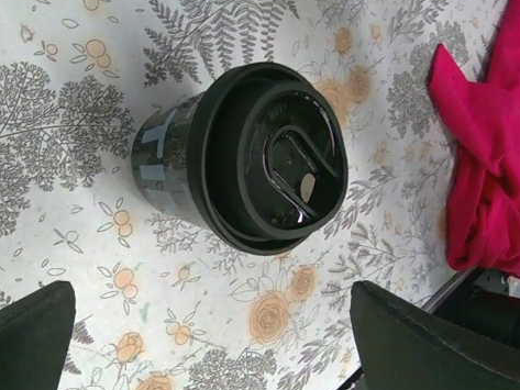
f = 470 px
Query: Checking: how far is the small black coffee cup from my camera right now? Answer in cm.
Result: 19 cm
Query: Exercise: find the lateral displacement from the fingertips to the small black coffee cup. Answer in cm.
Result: 1 cm to the right
